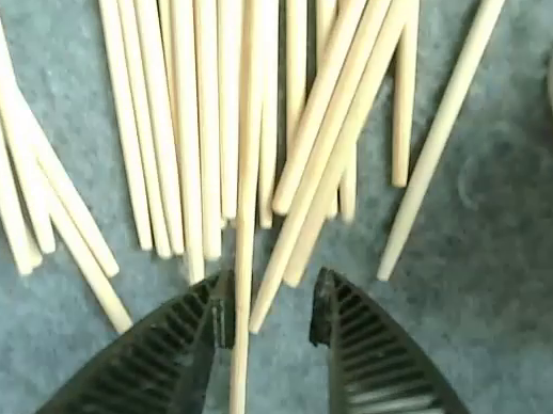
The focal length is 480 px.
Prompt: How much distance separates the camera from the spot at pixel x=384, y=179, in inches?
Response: About 6.1in

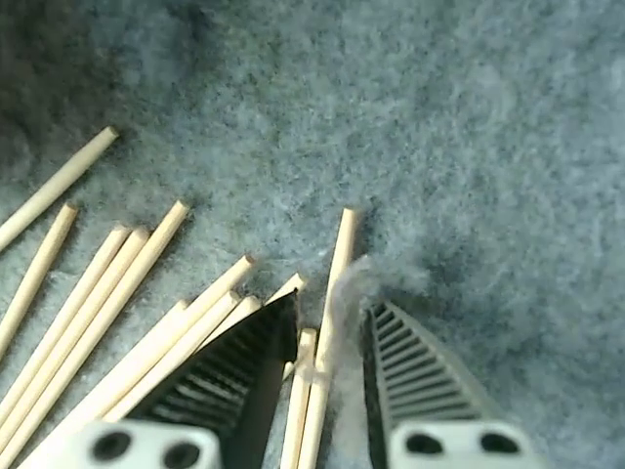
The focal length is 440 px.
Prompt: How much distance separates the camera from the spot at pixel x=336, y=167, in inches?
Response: About 4.8in

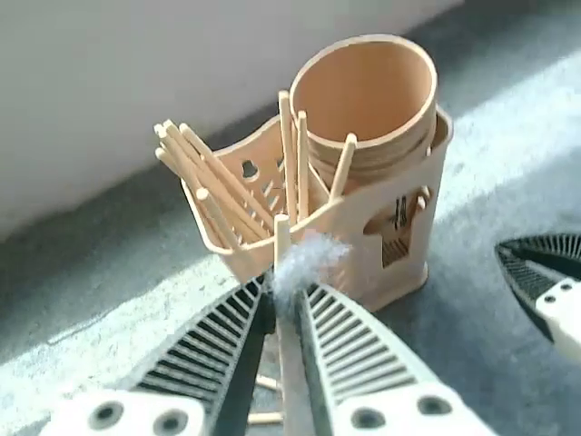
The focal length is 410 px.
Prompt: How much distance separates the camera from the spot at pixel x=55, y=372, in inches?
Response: About 14.3in

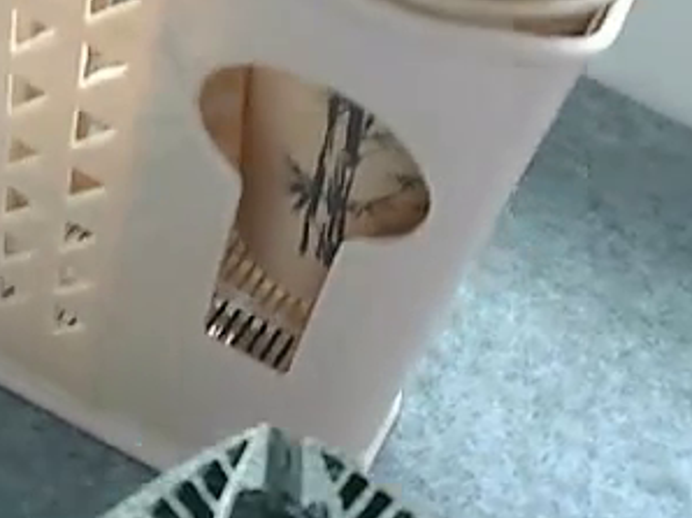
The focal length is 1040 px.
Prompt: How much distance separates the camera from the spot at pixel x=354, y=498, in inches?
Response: About 4.8in

